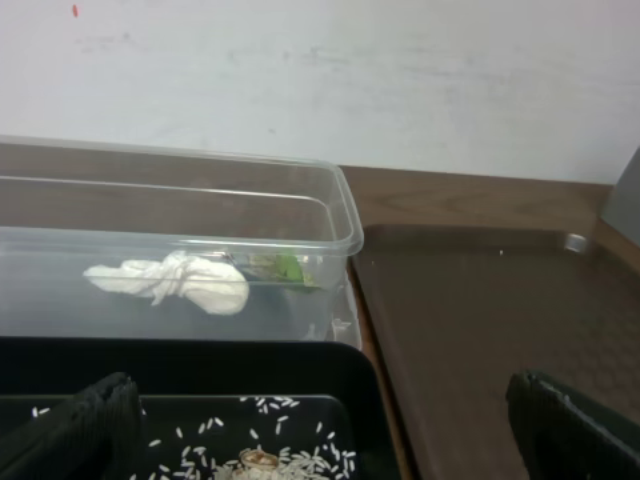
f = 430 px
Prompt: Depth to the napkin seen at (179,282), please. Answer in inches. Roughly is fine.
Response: 10 inches

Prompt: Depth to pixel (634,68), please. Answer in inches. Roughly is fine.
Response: 23 inches

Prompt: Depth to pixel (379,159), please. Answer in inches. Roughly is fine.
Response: 24 inches

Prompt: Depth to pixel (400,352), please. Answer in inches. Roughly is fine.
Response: 13 inches

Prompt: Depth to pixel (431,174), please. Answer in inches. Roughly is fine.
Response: 25 inches

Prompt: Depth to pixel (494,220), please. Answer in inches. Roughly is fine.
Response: 21 inches

